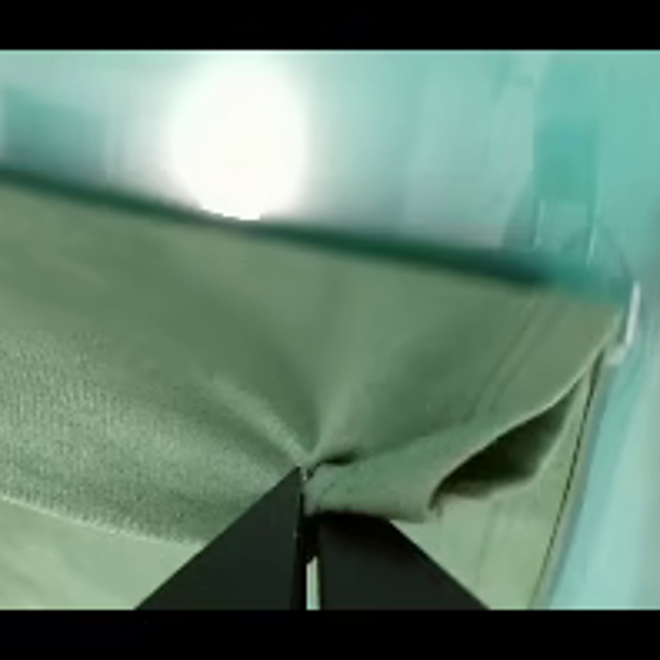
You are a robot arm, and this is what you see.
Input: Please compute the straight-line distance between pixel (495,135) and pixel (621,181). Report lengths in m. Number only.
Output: 0.043
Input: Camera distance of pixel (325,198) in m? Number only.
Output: 0.270
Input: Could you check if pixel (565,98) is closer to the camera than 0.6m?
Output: yes
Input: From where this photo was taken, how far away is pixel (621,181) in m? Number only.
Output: 0.256
